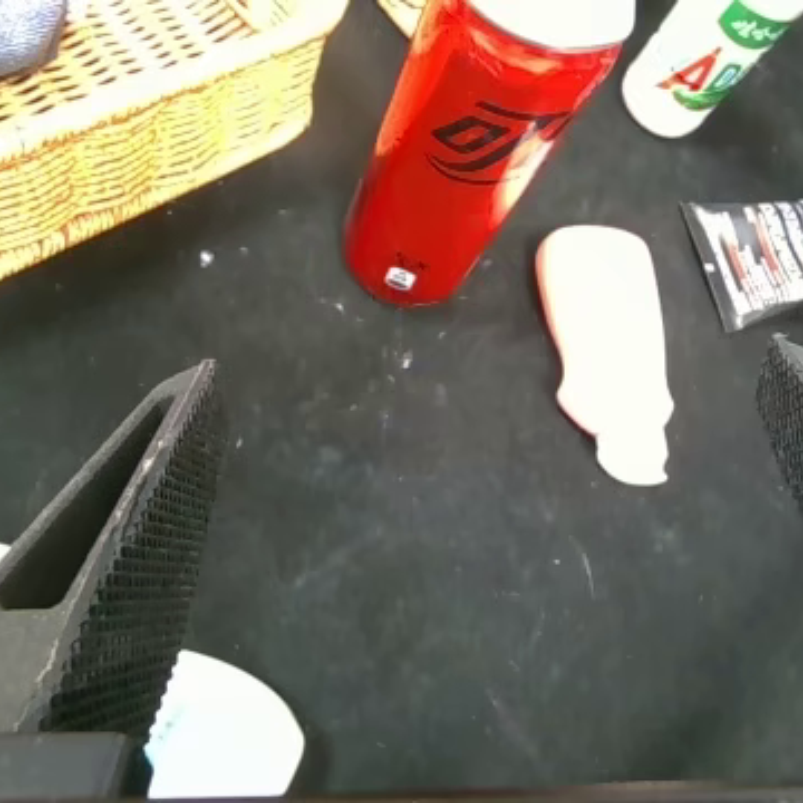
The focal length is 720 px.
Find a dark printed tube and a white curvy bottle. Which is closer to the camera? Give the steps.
Dark printed tube: pixel (797, 248), depth ≈ 37.4 cm
White curvy bottle: pixel (594, 257), depth ≈ 31.9 cm
Compare the depths: 31.9 < 37.4
Closer to the camera: white curvy bottle
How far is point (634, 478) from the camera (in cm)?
29.5
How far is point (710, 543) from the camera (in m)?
0.314
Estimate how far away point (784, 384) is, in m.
0.115
